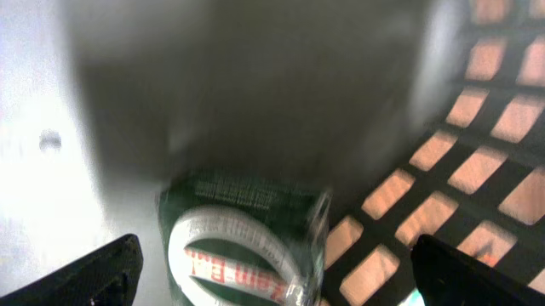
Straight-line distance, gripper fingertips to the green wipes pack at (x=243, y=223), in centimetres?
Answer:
It measures 1.4cm.
